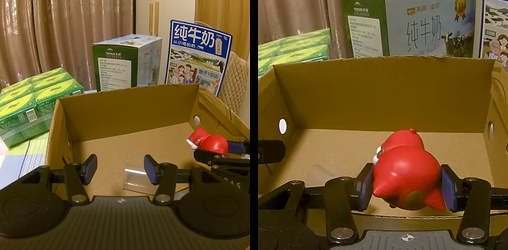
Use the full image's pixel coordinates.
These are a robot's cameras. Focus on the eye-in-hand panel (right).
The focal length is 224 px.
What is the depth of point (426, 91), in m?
0.306
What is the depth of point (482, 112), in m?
0.319
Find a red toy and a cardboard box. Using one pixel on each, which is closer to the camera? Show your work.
Red toy: pixel (406, 173), depth ≈ 11.7 cm
Cardboard box: pixel (384, 90), depth ≈ 31.0 cm
Depths: 11.7 < 31.0
Answer: red toy
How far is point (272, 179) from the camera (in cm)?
28.3
